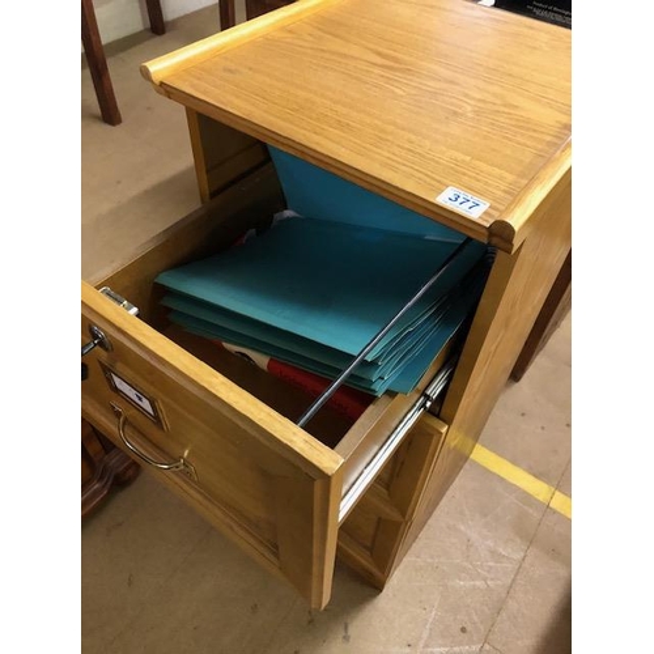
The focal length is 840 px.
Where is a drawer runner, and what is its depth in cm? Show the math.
Position in the image: (396, 437)
Edges: (339, 522), (457, 357)
Size in the image = sqrt((457 - 339)^2 + (522 - 357)^2) = 203 px
True size: about 21.7 cm
Distance from the camera = focal length * true size / size in the image = 840 * 21.7 / 203 = 89.8 cm
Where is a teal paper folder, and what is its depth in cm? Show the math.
Position in the image: (325, 280)
Edges: (160, 283), (476, 262)
Size in the image = sqrt((476 - 160)^2 + (283 - 262)^2) = 317 px
True size: about 36.6 cm
Distance from the camera = focal length * true size / size in the image = 840 * 36.6 / 317 = 97.0 cm
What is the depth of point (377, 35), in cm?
95.3
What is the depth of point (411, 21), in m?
0.98
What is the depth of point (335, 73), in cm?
89.0
